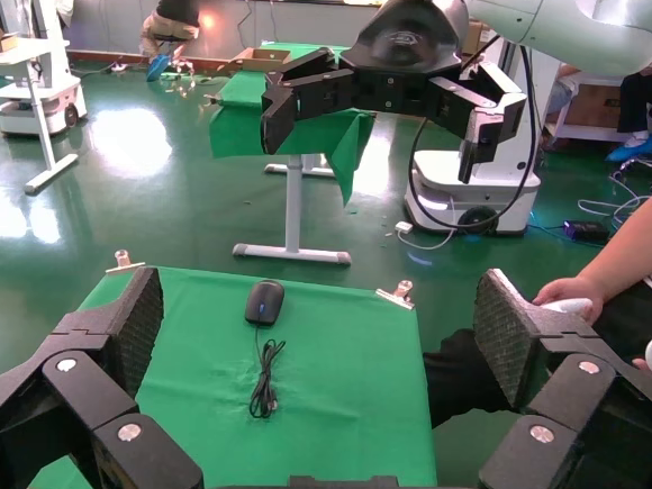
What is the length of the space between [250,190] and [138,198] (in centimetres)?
60.3

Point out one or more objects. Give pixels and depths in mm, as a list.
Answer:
- black mouse [263,301]: 877 mm

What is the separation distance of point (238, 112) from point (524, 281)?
4.610ft

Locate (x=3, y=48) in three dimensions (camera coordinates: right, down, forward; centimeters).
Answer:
(-159.7, -97.2, 231.8)

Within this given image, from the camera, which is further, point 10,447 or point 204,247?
point 204,247

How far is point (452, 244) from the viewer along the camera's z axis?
2.386m

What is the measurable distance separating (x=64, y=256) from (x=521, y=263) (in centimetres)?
204.8

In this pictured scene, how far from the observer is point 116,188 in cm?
263.2

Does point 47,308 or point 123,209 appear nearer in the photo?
point 47,308

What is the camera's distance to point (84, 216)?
2.349 m

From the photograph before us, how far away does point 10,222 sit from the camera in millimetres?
2248

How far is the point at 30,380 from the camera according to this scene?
9.7 centimetres

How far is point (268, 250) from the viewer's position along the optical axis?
2145mm

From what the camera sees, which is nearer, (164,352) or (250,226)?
(164,352)

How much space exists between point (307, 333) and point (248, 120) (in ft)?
3.247

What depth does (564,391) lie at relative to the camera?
0.325ft

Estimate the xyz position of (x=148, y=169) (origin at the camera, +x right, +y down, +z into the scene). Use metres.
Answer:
(-1.062, -0.451, 2.865)

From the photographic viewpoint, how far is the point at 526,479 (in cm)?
7.7
